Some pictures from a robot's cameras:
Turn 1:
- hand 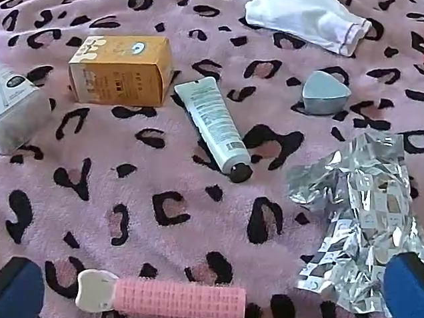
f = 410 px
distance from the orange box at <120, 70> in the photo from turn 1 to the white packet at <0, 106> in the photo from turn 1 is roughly 10.6 cm
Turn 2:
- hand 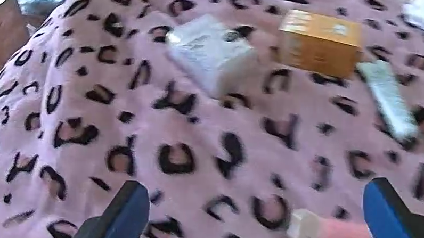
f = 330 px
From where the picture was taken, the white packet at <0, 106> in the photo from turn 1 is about 30.5 cm away.
